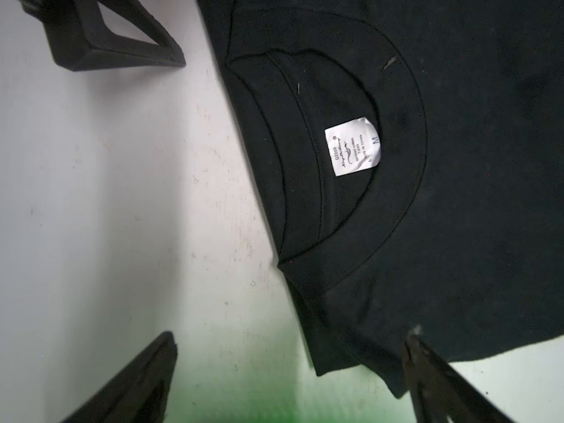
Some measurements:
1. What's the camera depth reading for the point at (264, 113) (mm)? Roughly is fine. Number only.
163
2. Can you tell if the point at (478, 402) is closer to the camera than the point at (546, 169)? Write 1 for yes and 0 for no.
1
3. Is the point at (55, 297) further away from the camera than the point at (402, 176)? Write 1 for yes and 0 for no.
1
